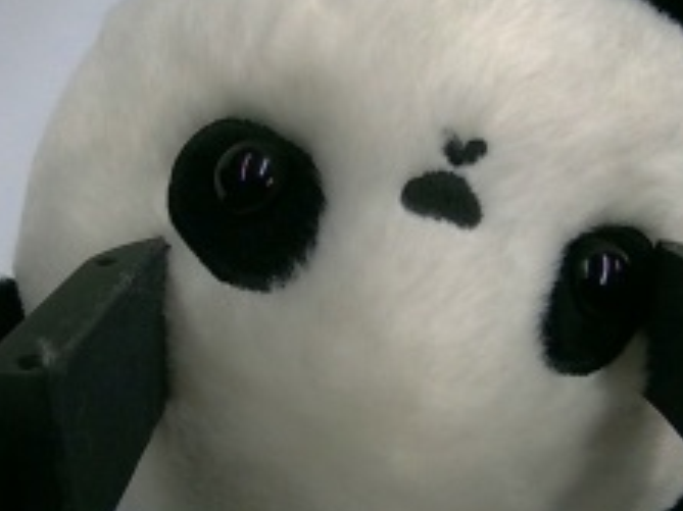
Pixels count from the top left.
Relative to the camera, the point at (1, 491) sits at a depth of 6.4cm.
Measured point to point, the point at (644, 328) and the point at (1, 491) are 7.7cm apart.
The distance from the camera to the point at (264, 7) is 9.1cm.
